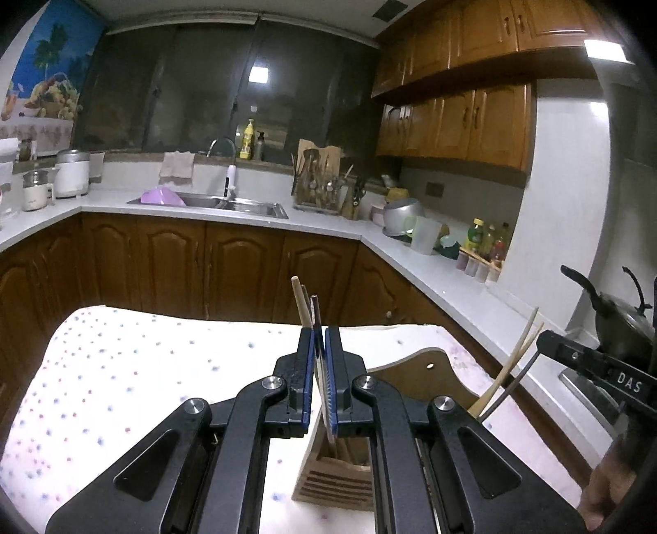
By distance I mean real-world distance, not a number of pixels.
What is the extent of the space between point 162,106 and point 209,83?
373 millimetres

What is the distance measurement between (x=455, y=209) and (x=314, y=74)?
1355mm

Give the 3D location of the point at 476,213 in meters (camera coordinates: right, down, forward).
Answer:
(0.841, -0.296, 1.117)

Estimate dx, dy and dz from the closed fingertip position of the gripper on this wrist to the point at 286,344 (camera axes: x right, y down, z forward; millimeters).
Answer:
(-49, 89, 278)

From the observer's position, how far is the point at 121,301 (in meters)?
1.034

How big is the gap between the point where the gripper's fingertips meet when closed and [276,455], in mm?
202

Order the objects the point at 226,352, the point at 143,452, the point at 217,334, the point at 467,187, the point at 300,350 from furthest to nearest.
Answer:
1. the point at 467,187
2. the point at 217,334
3. the point at 226,352
4. the point at 300,350
5. the point at 143,452

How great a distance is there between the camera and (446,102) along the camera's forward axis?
0.938 m

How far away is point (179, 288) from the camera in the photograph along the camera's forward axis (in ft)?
3.590

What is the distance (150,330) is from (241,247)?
2.531 ft

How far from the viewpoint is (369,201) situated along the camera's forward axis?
169.4 centimetres

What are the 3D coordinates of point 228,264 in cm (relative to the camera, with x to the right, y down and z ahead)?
(-40.1, -2.3, 111.1)

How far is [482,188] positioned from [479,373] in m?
1.074

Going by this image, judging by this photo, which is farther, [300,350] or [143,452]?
[300,350]

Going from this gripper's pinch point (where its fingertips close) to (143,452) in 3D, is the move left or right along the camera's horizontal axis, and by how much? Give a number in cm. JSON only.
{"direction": "left", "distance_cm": 4.6}

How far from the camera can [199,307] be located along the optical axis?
1157 millimetres

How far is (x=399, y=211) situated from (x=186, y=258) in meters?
1.048

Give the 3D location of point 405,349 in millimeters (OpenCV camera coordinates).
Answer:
(173, 155, 454)

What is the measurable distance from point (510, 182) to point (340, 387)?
4.049 ft

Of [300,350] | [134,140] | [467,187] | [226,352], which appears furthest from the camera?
[134,140]

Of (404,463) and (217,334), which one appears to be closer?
(404,463)

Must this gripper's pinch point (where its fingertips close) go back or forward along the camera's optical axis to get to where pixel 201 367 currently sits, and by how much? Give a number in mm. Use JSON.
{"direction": "forward", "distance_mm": 188}

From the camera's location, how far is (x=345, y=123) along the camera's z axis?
1623mm

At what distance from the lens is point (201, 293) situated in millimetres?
1131

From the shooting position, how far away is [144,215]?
92.0 cm

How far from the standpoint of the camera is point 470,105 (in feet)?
2.572

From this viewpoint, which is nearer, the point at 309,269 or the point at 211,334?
the point at 211,334
